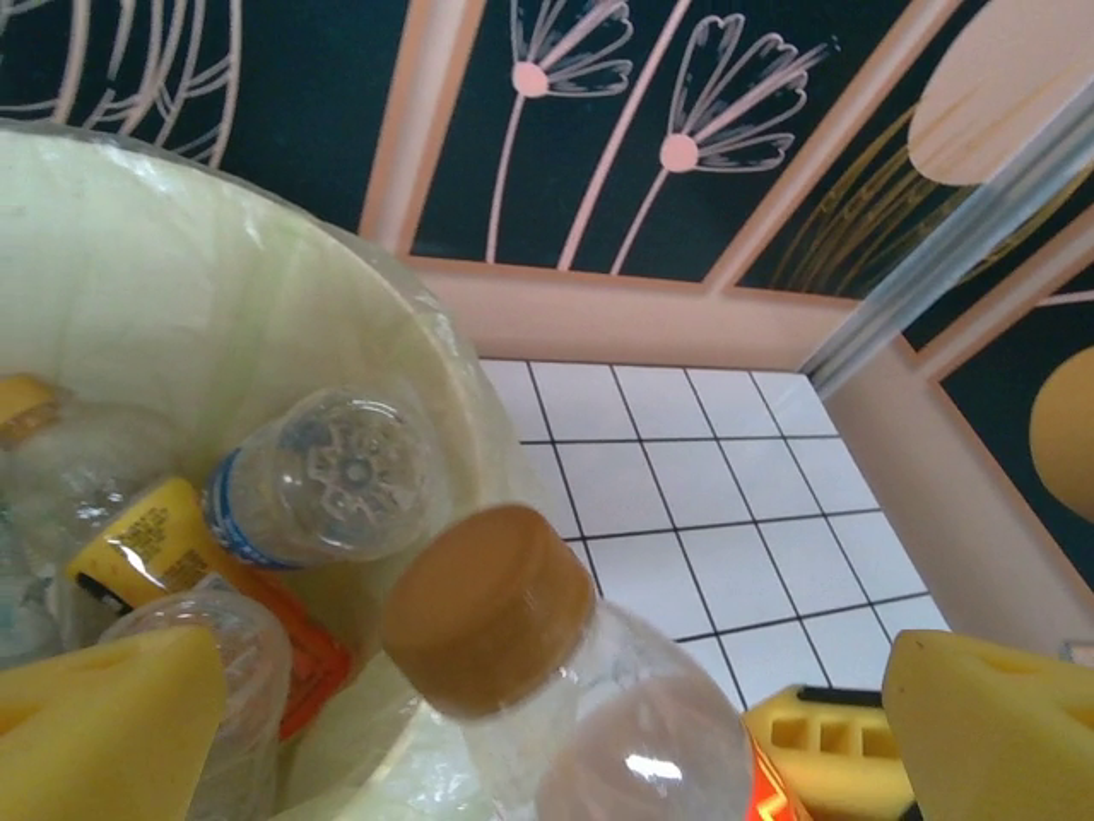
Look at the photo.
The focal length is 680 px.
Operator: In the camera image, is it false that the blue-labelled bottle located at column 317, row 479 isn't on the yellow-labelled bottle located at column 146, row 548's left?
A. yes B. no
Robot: B.
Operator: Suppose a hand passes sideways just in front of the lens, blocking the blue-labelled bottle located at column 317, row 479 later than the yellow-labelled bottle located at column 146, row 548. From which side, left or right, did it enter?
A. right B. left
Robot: B.
